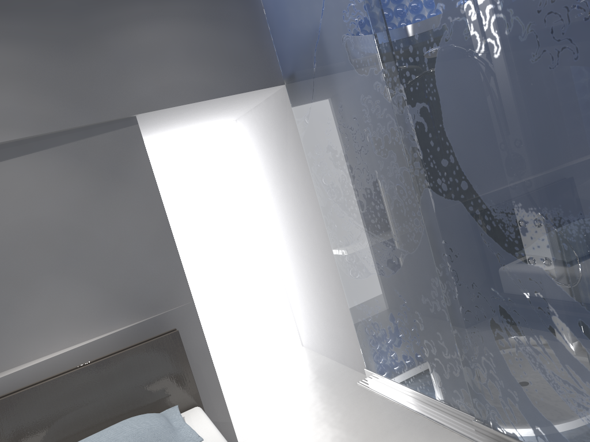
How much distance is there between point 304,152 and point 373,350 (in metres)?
1.33

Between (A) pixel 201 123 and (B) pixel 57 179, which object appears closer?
(B) pixel 57 179

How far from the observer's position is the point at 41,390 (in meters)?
2.43

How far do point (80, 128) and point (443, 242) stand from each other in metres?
1.96

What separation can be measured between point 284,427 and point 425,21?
7.76 ft

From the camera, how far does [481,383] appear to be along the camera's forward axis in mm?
2317

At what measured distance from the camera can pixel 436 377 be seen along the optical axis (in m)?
2.67

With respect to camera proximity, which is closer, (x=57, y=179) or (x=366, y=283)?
(x=57, y=179)

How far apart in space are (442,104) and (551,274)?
0.76 m

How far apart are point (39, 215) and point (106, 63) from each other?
89 centimetres

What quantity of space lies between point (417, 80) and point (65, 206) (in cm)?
188

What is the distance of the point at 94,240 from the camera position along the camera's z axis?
2.75 meters

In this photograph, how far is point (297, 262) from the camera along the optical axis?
3.95 meters

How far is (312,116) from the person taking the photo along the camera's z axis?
302 centimetres

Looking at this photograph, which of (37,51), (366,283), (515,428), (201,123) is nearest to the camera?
(515,428)

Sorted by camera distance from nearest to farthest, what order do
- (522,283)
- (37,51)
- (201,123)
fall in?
(522,283) → (37,51) → (201,123)

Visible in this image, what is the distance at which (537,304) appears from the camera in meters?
1.89

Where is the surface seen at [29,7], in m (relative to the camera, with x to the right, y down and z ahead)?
(-1.36, -1.09, 2.62)

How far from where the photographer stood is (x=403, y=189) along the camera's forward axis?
2.44m

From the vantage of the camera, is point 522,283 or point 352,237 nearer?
point 522,283

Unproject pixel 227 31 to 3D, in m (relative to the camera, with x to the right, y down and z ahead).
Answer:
(-0.41, -1.14, 3.08)

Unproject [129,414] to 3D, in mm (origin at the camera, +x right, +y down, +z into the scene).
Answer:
(-831, 976, 2571)

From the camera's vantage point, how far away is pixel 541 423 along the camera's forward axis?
6.73 ft
